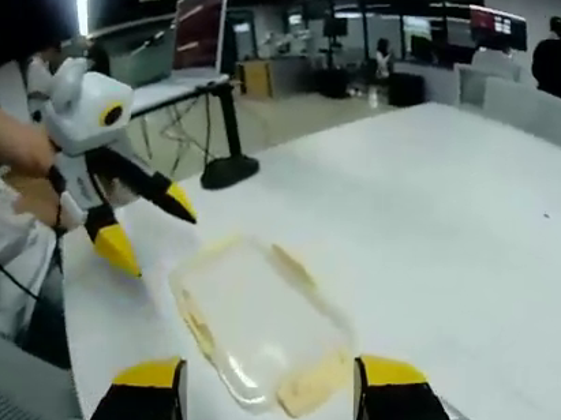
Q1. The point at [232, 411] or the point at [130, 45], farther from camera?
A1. point at [130, 45]

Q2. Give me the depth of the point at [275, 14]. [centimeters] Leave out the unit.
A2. 439.1

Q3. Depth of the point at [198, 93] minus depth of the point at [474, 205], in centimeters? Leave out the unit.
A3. 14.9

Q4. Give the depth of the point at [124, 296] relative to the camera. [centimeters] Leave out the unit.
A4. 26.1

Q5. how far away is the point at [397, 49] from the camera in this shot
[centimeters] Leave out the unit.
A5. 396.3

